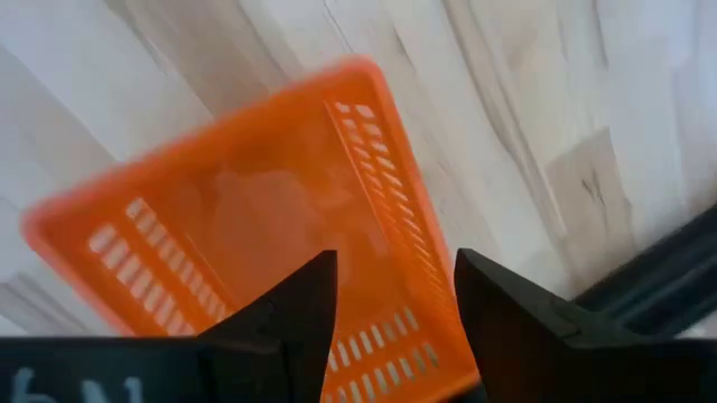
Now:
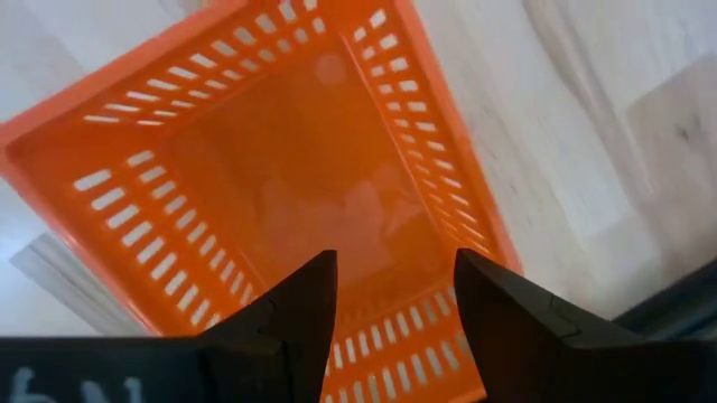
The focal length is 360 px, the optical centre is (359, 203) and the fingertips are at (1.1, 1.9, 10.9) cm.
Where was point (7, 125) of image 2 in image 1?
[36, 207]
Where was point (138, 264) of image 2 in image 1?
[133, 299]
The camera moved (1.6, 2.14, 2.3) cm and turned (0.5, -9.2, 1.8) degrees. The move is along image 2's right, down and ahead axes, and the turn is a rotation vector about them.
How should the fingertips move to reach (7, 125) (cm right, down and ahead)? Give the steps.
Same point in image 1: (36, 207)
Lens distortion: small
With the camera's turn undone = (36, 207) rotated by (-0.5, 9.2, -1.8) degrees = (128, 218)
Disparity in x = 128 - 7 = 121 px
Pixels from centre = 128 - 359 = -231 px
Depth = (focal length * move right - pixels from centre * move ahead) / disparity = (360 * 1.6 - (-231) * 2.3) / 121 = (576 - (-531.3)) / 121 = 1107.3 / 121 = 9.2 cm
Right of the camera = (x - centre x) * depth / focal length = (7 - 359) * 9.2 / 360 = -9.0 cm
Down from the camera = (y - centre y) * depth / focal length = (125 - 203) * 9.2 / 360 = -2.0 cm
From the fingertips = (right, down, depth) - fingertips = (-9.0, -2.0, 9.2) - (1.1, 1.9, 10.9) = (-10.1, -3.9, -1.7) cm
If I closed now, would that point be between the fingertips? no
